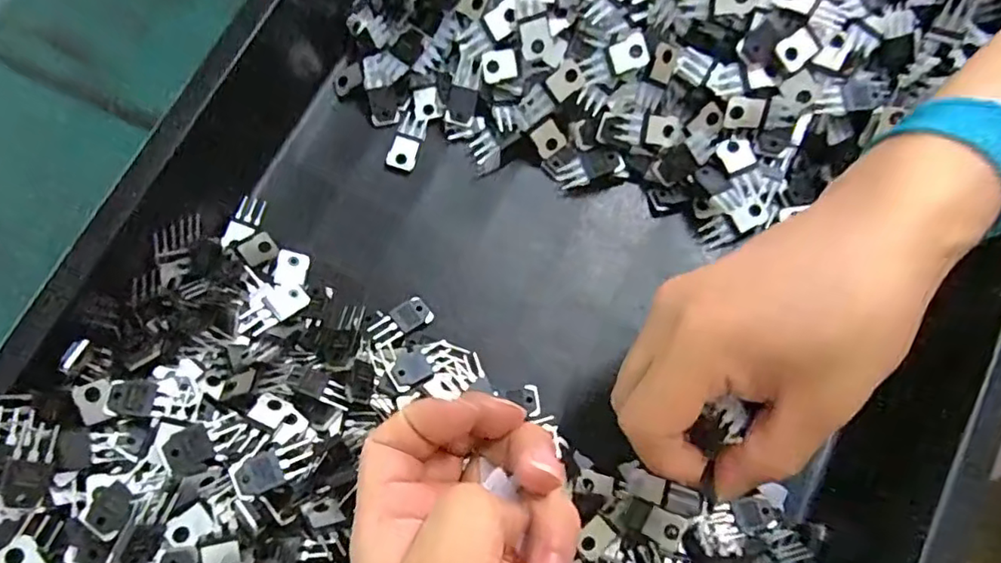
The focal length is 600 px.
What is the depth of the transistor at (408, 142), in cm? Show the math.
Endpoints: (419, 116), (396, 171)
Real size ≈ 3.4 cm
Size in the image = √((419 − 396)² + (171 − 116)²) = 60 px
Depth = focal length × real size / size in the image = 600 × 3.4 / 60 = 34.0 cm
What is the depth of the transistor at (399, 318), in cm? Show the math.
Endpoints: (367, 338), (429, 308)
Real size ≈ 3.5 cm
Size in the image = √((429 − 367)² + (338 − 308)²) = 69 px
Depth = focal length × real size / size in the image = 600 × 3.5 / 69 = 30.4 cm
